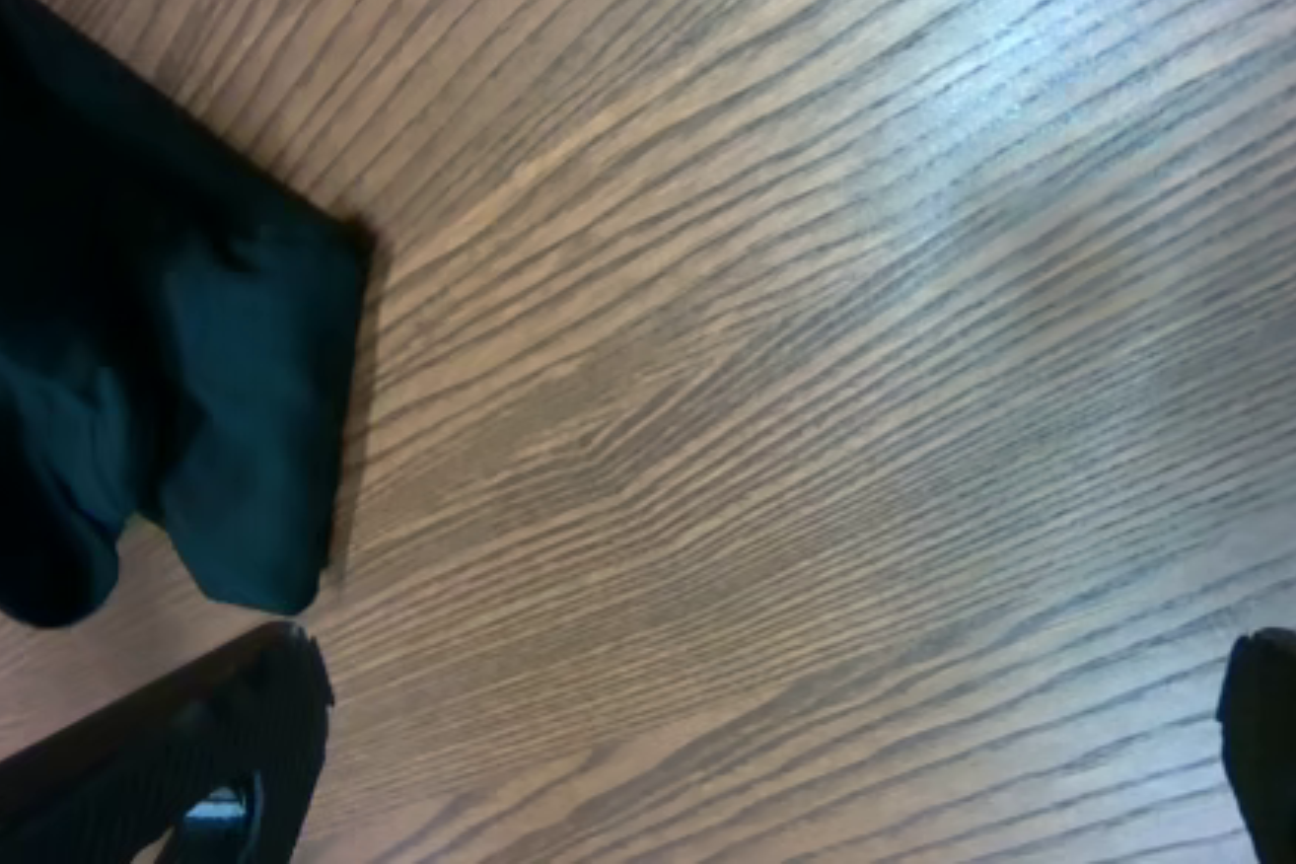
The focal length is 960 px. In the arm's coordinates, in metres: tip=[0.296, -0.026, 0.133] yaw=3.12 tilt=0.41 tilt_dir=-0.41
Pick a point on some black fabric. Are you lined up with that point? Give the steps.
Black fabric: at (102, 291)
Spot straight below the gripper: (1004, 321)
Error right in the picture ≈ -0.294 m
Error up in the picture ≈ -0.018 m, ignoring height (the point only appears above the landing spot because of the viewpoint)
Picture right, in the arm's axes = (cos(yaw), sin(yaw)) = (cos(3.12), sin(3.12)) = (-1.000, 0.022)
Picture up, in the arm's axes = (-sin(yaw), cos(yaw)) = (-0.022, -1.000)
Move = error right × picture right + error up × picture up = -0.294 × (-1.000, 0.022) + (-0.018) × (-0.022, -1.000) = (0.294, 0.012) m
Goal = tip + move = (0.296, -0.026) + (0.294, 0.012) = (0.590, -0.014) m
Length of the move = √(0.294² + 0.012²) = 0.294 m
Lined up (within 0.02 m)? 0.294 ≥ 0.02, so no
